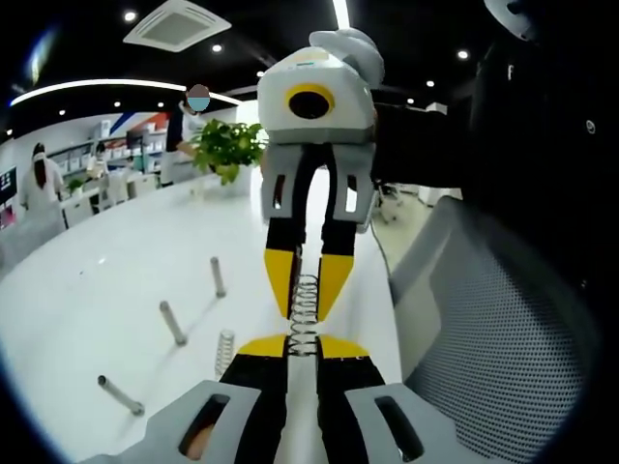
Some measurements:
> How far from the camera would you say the spring seen at (305, 311) is?
5.3 inches
> What is the direct line distance between the spring seen at (305, 311) and point (185, 225)?
19.3 inches
> Figure out whether point (301, 303) or point (413, 314) is nearer the camera.
point (301, 303)
> In terms of distance to the camera, which is greater: point (209, 204) or point (453, 241)?
point (209, 204)
> Along the viewing direction, how far away is point (423, 367)?
6.8 inches
